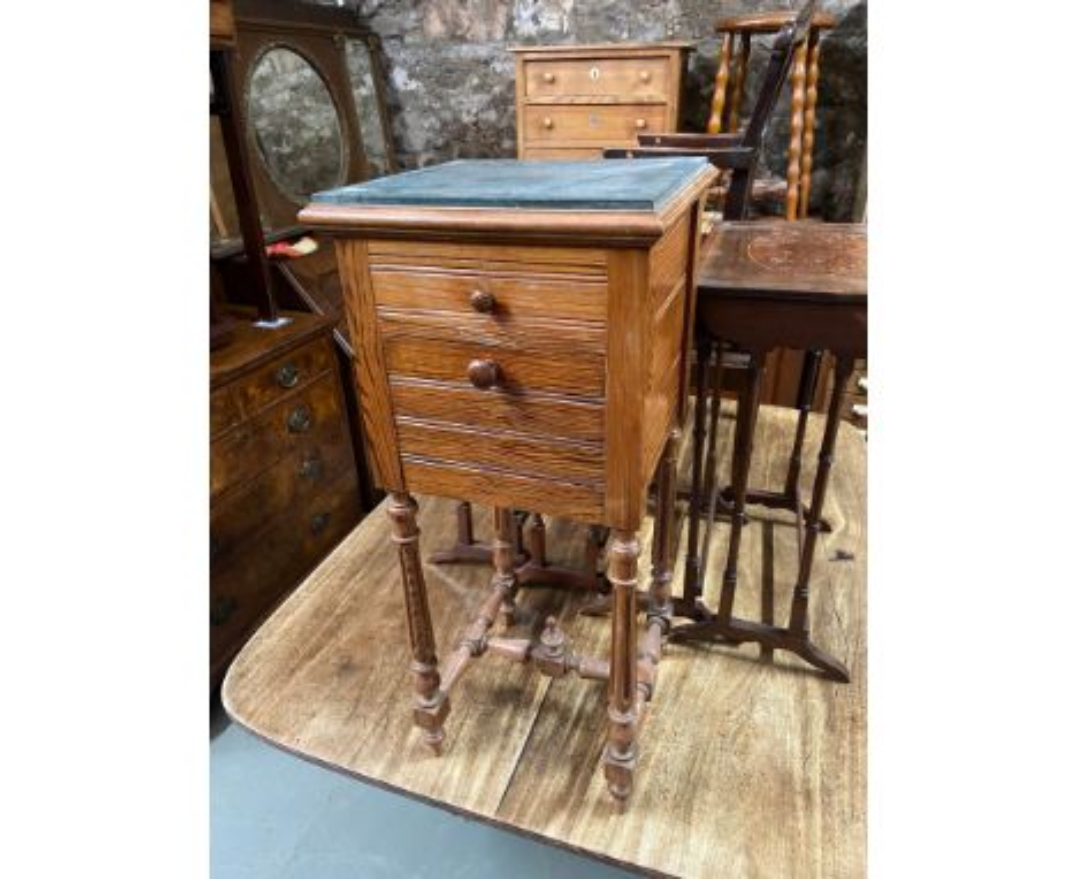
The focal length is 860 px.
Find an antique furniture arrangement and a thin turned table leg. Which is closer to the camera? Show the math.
Antique furniture arrangement: at (525, 385), depth ~ 103.6 cm
Thin turned table leg: at (818, 500), depth ~ 149.4 cm
Compare the depths: 103.6 < 149.4
Closer: antique furniture arrangement
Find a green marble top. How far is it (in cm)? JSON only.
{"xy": [528, 185], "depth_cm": 101.8}
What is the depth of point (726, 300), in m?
1.322
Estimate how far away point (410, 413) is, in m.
1.120
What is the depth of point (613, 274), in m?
0.939
